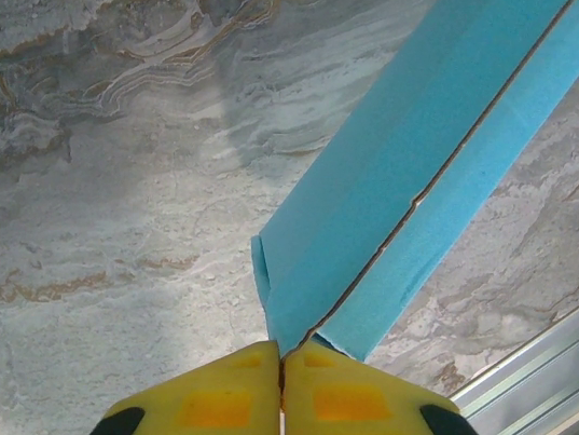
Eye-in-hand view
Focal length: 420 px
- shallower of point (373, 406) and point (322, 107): Point (373, 406)
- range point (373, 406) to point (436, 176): 5.6 cm
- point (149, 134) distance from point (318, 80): 9.9 cm
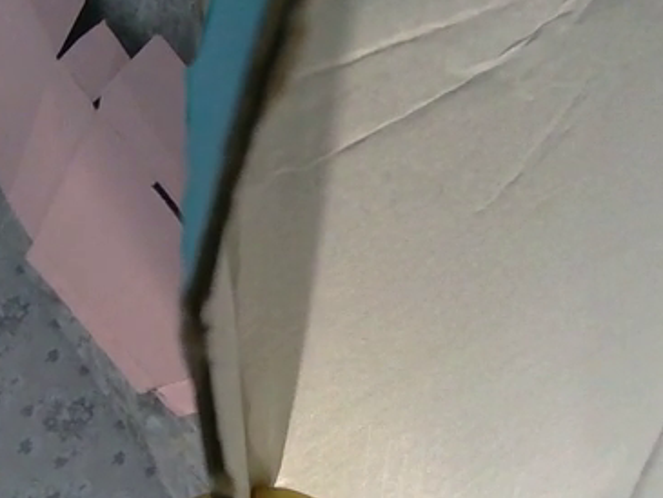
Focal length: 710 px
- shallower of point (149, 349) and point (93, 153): Point (93, 153)
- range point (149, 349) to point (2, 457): 27.2 cm
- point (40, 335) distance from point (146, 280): 33.3 cm
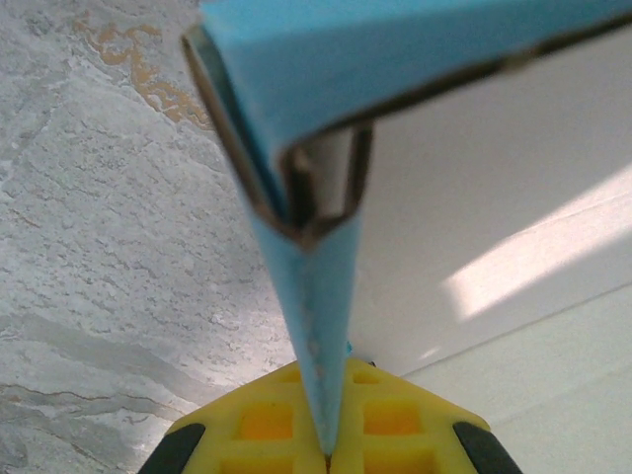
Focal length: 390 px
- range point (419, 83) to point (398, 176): 3.2 cm
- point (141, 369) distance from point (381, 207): 11.3 cm
